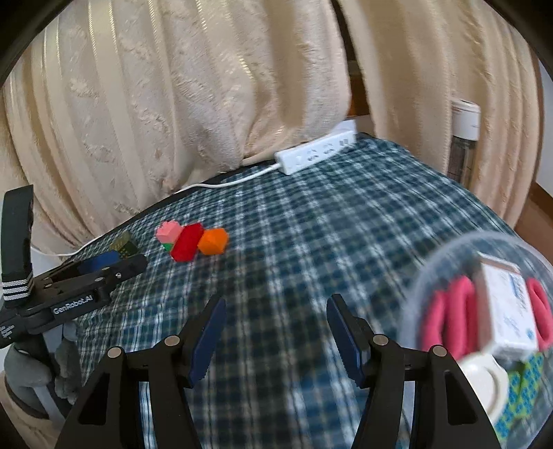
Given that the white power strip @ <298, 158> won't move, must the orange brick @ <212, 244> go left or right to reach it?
right
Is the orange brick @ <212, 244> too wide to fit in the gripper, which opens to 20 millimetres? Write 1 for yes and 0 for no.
1
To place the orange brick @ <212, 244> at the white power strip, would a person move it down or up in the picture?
up
